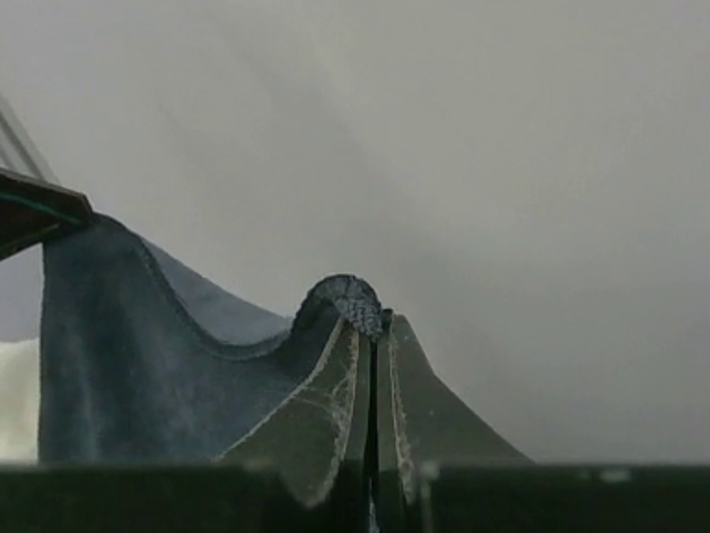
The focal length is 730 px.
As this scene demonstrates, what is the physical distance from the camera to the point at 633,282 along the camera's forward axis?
0.313 m

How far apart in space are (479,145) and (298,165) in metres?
0.146

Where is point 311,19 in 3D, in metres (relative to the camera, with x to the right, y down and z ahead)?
(-0.021, -0.121, 0.349)

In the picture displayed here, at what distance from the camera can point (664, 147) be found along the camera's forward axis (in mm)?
261

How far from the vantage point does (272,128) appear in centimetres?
43.3

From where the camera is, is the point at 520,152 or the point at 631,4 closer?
the point at 631,4

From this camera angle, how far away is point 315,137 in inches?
16.09

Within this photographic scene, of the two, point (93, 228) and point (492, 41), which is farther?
point (93, 228)

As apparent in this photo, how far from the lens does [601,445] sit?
0.402m

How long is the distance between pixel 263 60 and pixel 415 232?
0.415ft

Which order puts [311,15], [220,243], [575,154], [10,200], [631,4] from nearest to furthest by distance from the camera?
[631,4]
[575,154]
[10,200]
[311,15]
[220,243]

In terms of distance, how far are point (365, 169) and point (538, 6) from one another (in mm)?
155

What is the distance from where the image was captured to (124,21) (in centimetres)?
47.1

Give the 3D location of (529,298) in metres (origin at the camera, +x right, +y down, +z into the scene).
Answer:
(0.090, 0.016, 0.368)

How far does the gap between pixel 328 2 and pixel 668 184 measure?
0.174 meters

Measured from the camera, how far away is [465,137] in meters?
0.328

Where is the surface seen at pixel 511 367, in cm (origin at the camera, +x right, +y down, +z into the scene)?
(9.1, 5.8, 41.8)

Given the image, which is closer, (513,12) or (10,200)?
(513,12)

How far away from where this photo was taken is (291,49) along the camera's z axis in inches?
14.72

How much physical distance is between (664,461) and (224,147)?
1.075 feet

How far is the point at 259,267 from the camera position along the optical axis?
1.857ft

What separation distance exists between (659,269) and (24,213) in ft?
0.891

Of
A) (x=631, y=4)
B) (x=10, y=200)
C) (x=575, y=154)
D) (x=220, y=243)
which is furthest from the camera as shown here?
(x=220, y=243)
